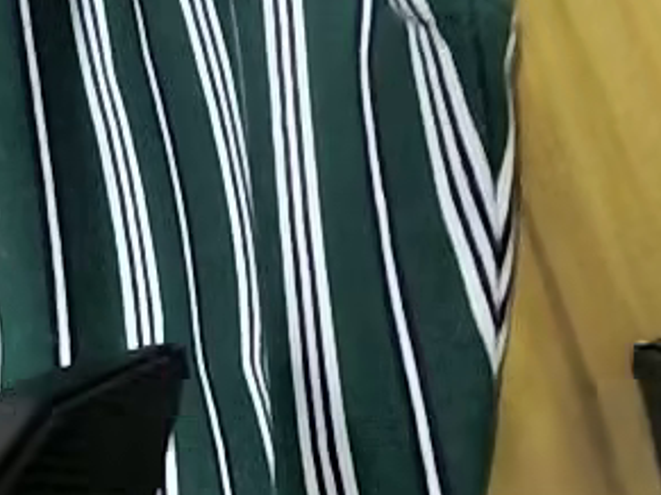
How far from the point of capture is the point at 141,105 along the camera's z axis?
0.181 m

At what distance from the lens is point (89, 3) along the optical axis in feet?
0.639

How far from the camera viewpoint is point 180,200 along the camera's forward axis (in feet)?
0.559

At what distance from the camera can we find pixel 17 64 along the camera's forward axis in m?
0.201

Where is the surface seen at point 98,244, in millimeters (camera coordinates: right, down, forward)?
(-61, -1, 189)

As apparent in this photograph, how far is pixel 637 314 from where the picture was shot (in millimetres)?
102

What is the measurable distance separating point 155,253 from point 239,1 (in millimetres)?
64

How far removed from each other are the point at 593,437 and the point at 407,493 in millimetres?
33

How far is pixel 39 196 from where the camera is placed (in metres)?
0.197

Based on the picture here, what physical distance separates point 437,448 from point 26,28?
0.164m

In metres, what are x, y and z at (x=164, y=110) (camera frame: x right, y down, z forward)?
(-0.040, -0.034, 0.175)

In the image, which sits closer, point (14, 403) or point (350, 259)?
point (14, 403)

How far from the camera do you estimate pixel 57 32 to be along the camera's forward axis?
0.199m

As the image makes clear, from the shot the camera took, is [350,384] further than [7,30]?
No

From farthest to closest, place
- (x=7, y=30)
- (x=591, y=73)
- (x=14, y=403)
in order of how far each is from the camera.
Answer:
1. (x=7, y=30)
2. (x=591, y=73)
3. (x=14, y=403)

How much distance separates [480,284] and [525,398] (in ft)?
0.070

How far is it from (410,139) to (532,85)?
23mm

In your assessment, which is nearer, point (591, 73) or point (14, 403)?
point (14, 403)

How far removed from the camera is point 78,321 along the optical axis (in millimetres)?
192

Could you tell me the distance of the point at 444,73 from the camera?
113 millimetres

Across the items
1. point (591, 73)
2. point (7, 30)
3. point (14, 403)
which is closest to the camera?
point (14, 403)

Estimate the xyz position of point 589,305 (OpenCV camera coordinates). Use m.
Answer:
(0.042, 0.009, 0.107)
